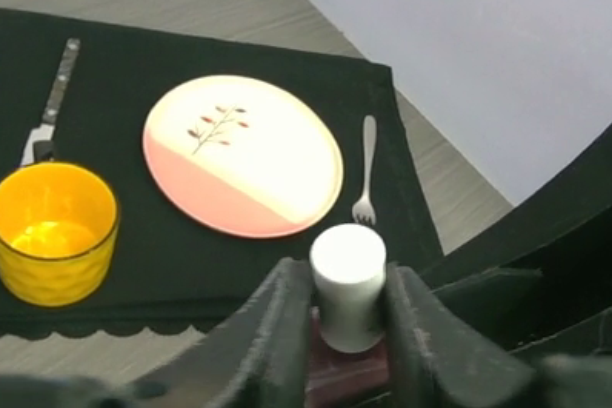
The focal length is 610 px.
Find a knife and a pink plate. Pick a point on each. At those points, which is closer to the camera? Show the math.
Knife: at (39, 148), depth ≈ 54.6 cm
Pink plate: at (240, 154), depth ≈ 63.2 cm
Comparison: 54.6 < 63.2
Closer to the camera: knife
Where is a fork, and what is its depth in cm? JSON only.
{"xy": [363, 213], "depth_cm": 65.4}
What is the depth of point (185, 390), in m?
0.072
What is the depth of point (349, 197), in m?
0.661
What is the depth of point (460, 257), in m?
0.172
